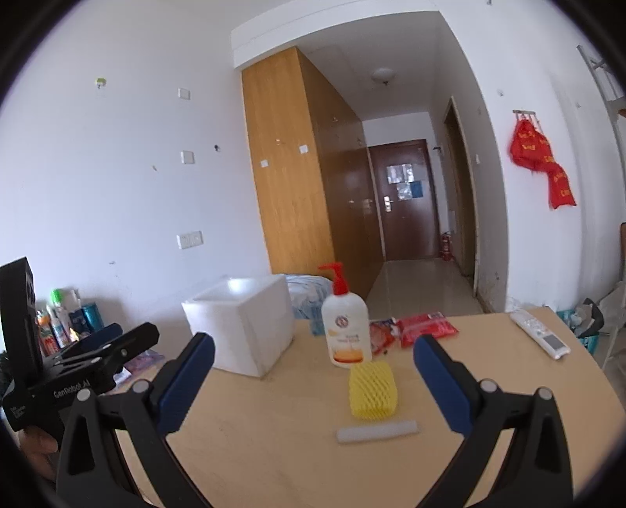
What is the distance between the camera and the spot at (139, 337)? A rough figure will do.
Roughly 13 centimeters.

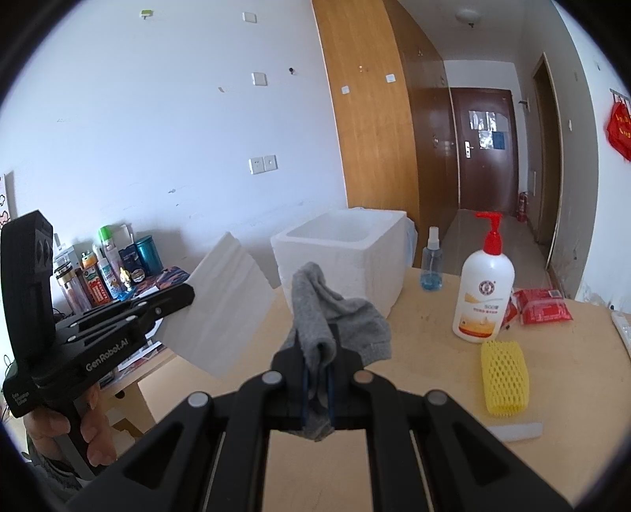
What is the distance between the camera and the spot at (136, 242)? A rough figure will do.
Roughly 74 centimeters.

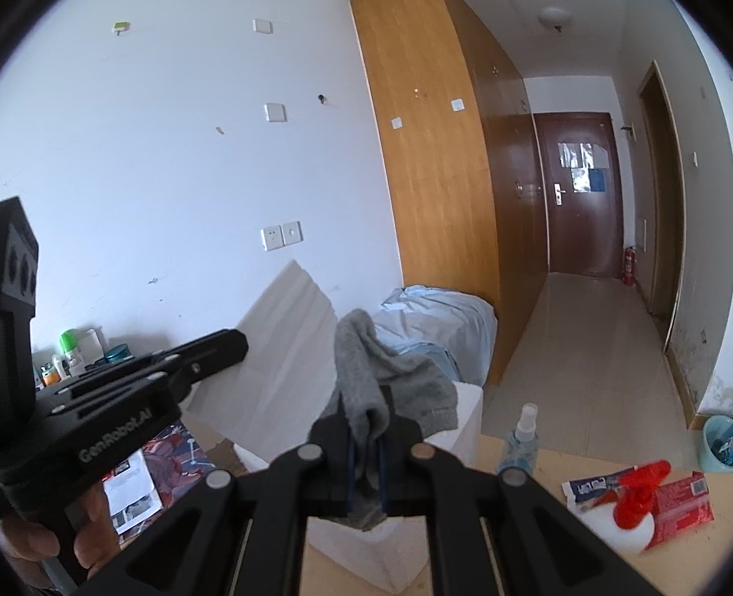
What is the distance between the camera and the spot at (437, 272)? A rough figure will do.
Roughly 162 centimeters.

